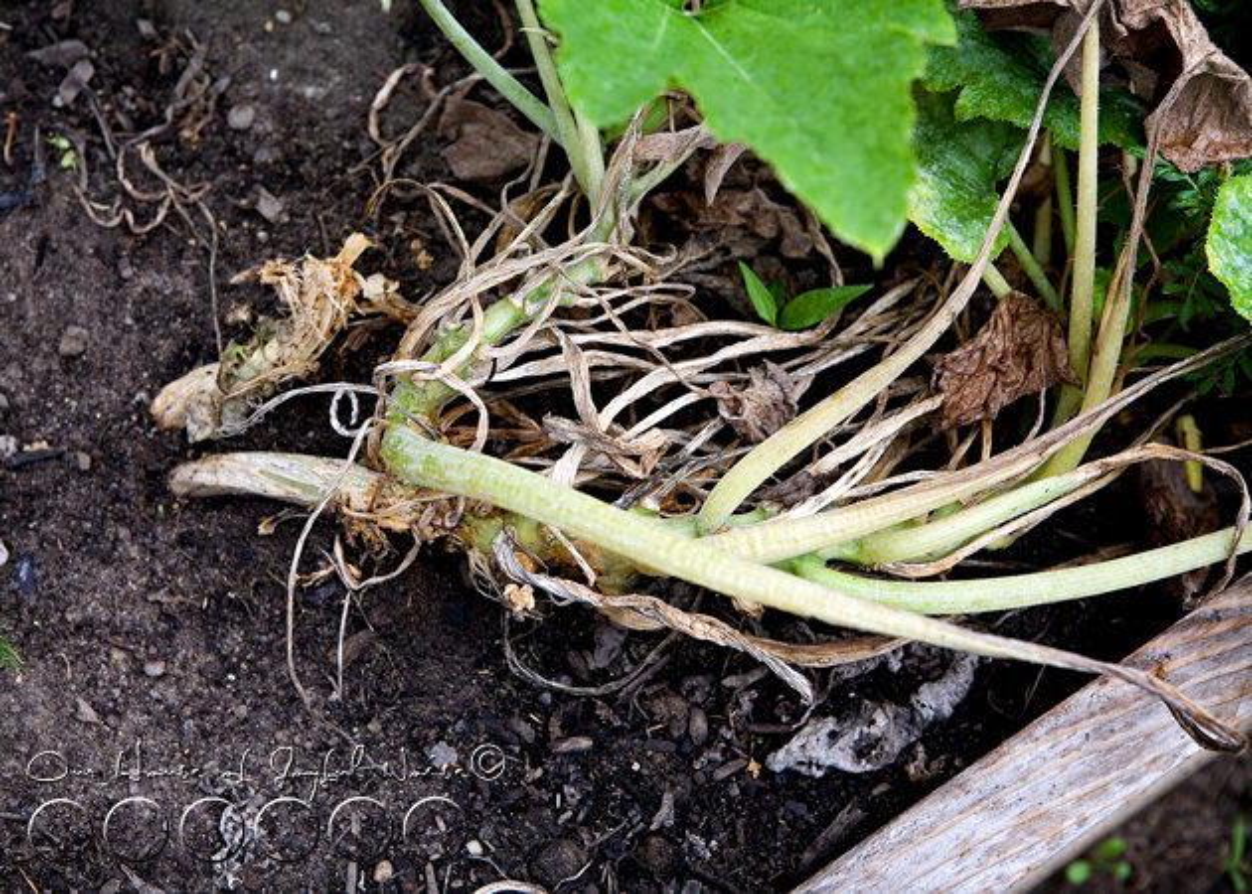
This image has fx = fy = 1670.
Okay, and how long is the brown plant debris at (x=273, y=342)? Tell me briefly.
It comes to about 129 millimetres.

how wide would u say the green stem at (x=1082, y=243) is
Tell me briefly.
9 millimetres or so.

